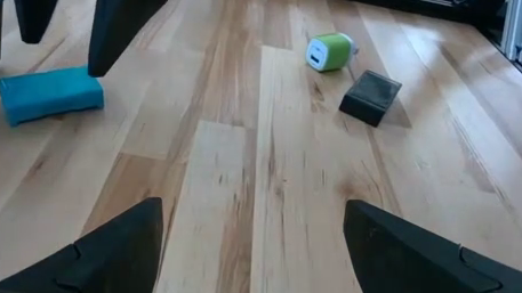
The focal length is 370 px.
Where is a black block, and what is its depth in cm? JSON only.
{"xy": [369, 98], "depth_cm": 30.4}
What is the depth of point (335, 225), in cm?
22.0
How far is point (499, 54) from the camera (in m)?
0.471
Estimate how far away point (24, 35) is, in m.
0.231
